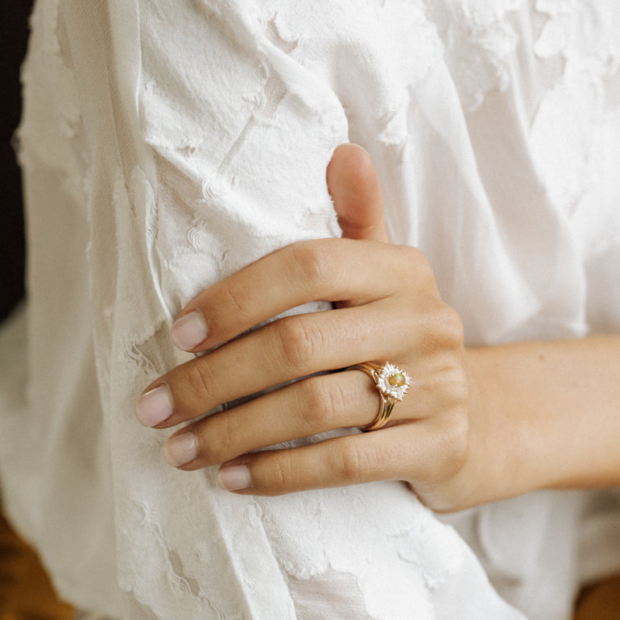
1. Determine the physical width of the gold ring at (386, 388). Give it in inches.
0.8 inches
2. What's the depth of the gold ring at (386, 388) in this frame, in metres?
0.255 metres
